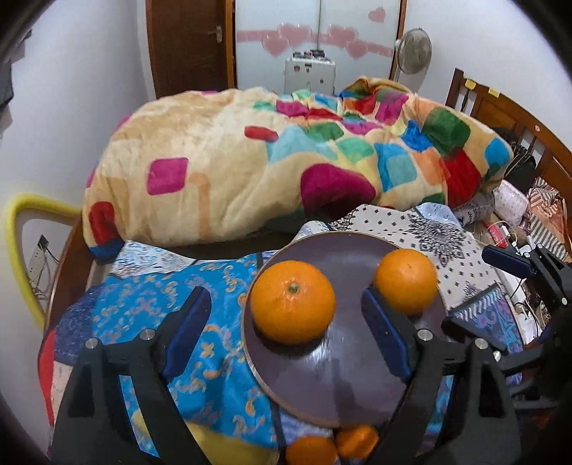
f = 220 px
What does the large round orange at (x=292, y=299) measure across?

around 2.5 in

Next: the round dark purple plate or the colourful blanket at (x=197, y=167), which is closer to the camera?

the round dark purple plate

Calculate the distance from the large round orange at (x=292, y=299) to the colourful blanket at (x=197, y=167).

around 13.6 in

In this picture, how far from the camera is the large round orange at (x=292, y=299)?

around 5.8 in

